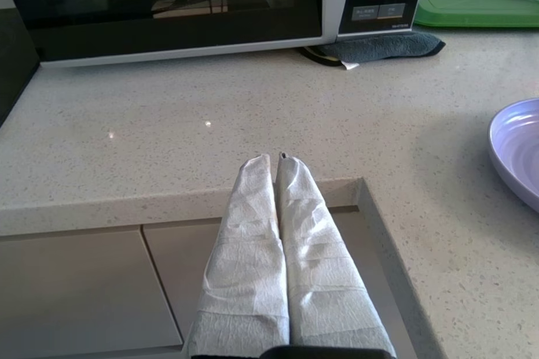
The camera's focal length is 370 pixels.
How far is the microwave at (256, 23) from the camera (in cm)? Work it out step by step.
Actual span: about 48.3 cm
Endpoints: (24, 23), (412, 23)
Span in the image = 412 - 24 = 388 px
Depth = focal length * actual span / span in the image = 370 * 48.3 / 388 = 46.1 cm
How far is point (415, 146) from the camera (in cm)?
37.5
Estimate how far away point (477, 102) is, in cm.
42.5
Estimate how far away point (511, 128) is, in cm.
36.6
